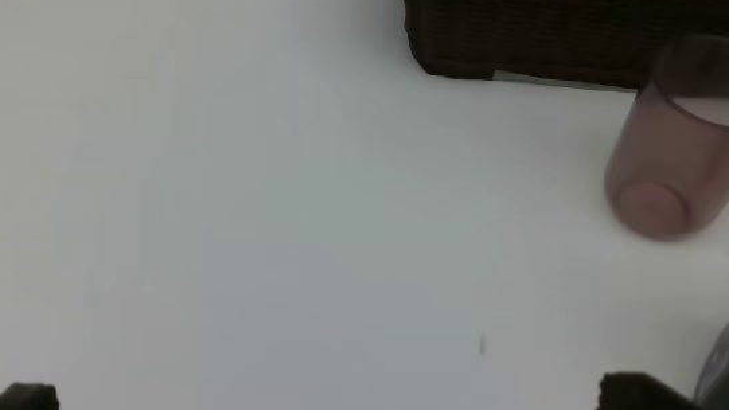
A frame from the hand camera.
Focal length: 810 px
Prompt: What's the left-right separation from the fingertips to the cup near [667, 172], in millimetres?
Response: 182 mm right

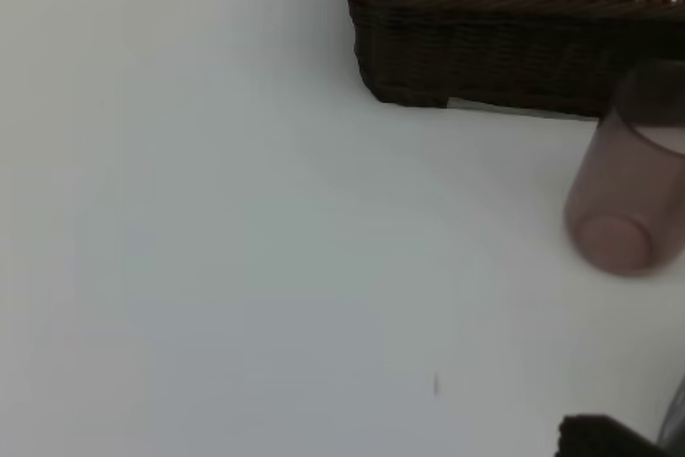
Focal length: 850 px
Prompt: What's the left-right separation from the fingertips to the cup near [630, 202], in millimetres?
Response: 182 mm right

